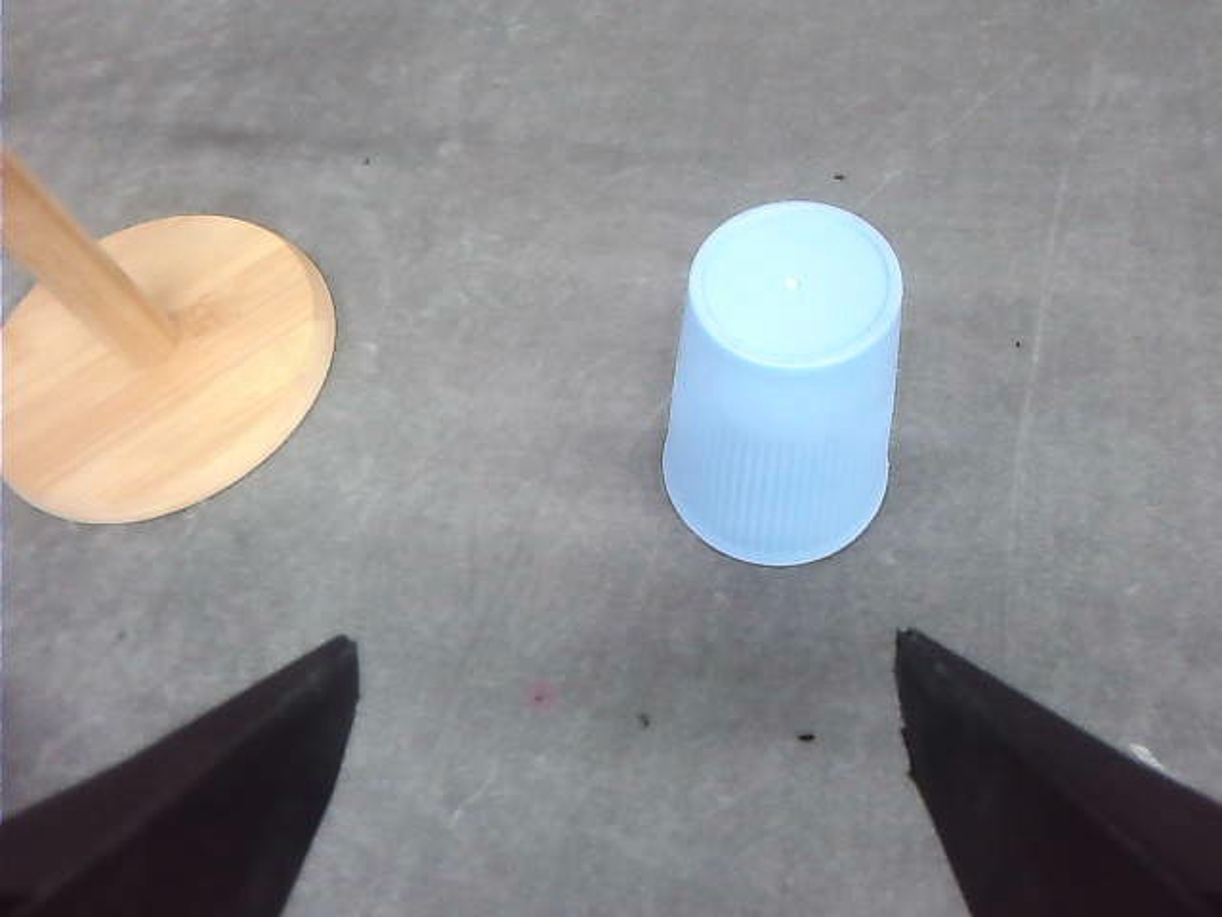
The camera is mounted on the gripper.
Does the upside-down cup measure wider than 10 cm across? Return a boolean. False
Using depth, how far is the upside-down cup at (783, 383) from the tree at (163, 365), in cm? 26.9 cm
Figure out whether the tree or the upside-down cup is nearer the camera. The upside-down cup
